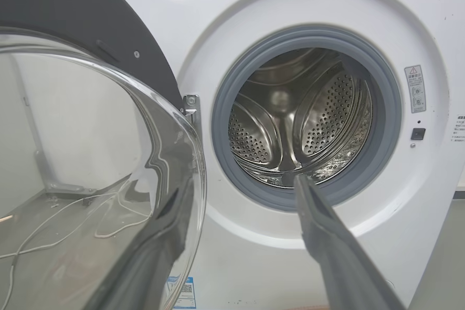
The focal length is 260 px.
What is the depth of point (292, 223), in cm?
54.7
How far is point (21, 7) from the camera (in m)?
0.187
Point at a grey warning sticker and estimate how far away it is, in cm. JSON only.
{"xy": [412, 71], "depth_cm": 42.7}
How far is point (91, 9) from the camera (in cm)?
23.7
